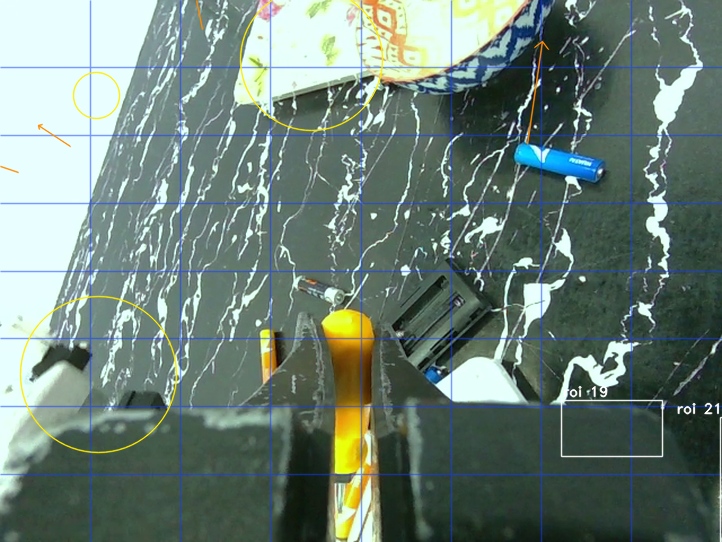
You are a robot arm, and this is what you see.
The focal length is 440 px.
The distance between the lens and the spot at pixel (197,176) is 46.0cm.
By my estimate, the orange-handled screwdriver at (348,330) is 12.3cm from the camera.
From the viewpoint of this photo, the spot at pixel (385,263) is 27.7cm away.
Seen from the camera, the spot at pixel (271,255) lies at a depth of 35.1cm.
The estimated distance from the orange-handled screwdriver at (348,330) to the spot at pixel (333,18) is 33.6cm.
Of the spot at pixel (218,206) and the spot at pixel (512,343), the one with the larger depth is the spot at pixel (218,206).
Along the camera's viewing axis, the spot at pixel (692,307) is 17.4cm out.
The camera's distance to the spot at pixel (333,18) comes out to 36.7cm.
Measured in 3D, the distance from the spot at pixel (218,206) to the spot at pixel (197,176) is 6.5cm.
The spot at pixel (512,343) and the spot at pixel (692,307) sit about 7.4cm from each other.
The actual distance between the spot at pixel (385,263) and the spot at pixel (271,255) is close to 11.4cm.
